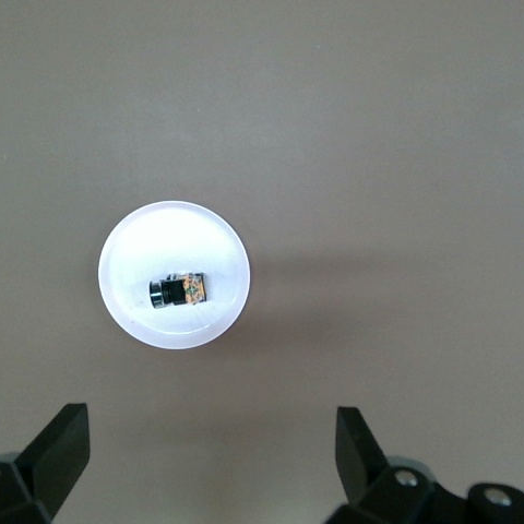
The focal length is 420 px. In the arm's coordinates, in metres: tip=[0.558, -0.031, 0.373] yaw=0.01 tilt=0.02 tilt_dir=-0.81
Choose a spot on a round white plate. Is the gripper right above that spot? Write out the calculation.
Round white plate: pixel (165, 239)
Where the gripper would land: (227, 272)
Error right in the picture ≈ -0.077 m
Error up in the picture ≈ 0.043 m
Picture right, in the arm's axes = (cos(yaw), sin(yaw)) = (cos(0.01), sin(0.01)) = (1.000, 0.010)
Picture up, in the arm's axes = (-sin(yaw), cos(yaw)) = (-0.010, 1.000)
Move = error right * picture right + error up * picture up = -0.077 * (1.000, 0.010) + 0.043 * (-0.010, 1.000) = (-0.077, 0.042) m
New position = tip + move = (0.558, -0.031) + (-0.077, 0.042) = (0.481, 0.011) m
Distance to move = sqrt((-0.077)^2 + 0.042^2) = 0.088 m
Lined up (within 0.02 m)? 0.088 >= 0.02, so no
